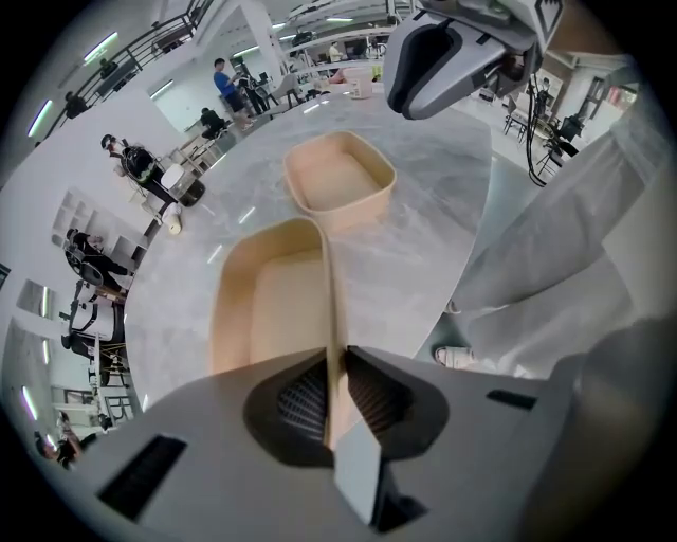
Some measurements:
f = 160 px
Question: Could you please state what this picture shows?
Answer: The picture shows a wide-angle view of a robotic gripper grasping the rim of a tan container at a grey table, with a second tan container nearby, in a busy indoor workspace.

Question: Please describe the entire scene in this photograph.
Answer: A robotic gripper holds the edge of a tan, open container above a rounded grey table, with a similar container resting farther back and another gripper at the upper right. The surroundings are a bright, white-walled indoor workspace with an upper level behind a railing. Several people and various pieces of equipment are visible in the background.

Question: please estimate depth for the point at <221, 186>
In millimeters, please.
Answer: 309 mm.

Question: Is the point at <271, 146> at less than 500 mm from the camera? True or false?
Answer: True.

Question: Could you figure out which of the container at <269, 307> and the point at <333, 384> is farther away?
Answer: The container at <269, 307>.

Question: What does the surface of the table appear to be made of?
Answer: Grey marble or a marble-patterned material

